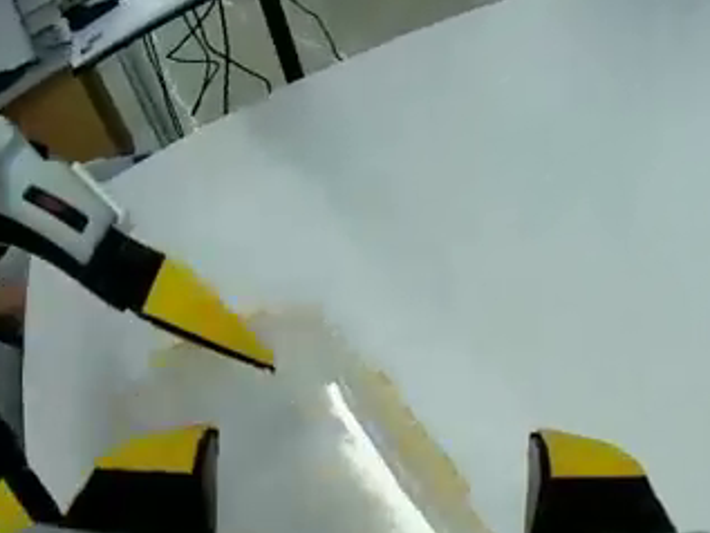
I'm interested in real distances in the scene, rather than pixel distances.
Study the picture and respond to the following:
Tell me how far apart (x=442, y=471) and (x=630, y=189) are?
24.1 cm

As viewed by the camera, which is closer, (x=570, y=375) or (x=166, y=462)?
(x=166, y=462)

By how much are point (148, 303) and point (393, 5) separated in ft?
10.657

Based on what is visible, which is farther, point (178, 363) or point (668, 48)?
point (668, 48)

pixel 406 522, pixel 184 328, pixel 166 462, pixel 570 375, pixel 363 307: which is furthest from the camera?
pixel 363 307

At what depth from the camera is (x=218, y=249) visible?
0.365m

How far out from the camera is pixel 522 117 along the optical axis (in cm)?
39.4

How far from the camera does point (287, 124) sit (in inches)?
19.06

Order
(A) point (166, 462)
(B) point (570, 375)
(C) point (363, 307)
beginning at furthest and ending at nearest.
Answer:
1. (C) point (363, 307)
2. (B) point (570, 375)
3. (A) point (166, 462)

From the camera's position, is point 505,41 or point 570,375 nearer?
point 570,375

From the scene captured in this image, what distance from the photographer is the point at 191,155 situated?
0.491 meters

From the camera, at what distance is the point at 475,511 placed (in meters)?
0.195

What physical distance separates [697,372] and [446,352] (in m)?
0.145

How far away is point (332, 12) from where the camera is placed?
3002 millimetres

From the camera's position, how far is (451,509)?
19.9 centimetres

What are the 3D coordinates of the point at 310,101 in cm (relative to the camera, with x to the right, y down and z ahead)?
(-5.1, -18.5, 50.7)

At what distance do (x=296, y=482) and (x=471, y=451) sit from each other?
0.294 feet

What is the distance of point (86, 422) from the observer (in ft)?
0.905

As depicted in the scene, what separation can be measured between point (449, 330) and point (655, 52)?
447 millimetres

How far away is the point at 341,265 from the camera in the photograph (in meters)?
0.324

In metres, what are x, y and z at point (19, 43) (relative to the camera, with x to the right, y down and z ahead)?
(-3.556, -2.178, 3.576)

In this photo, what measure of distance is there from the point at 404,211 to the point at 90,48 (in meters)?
0.452

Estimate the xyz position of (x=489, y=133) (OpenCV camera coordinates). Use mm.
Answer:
(118, -115, 388)
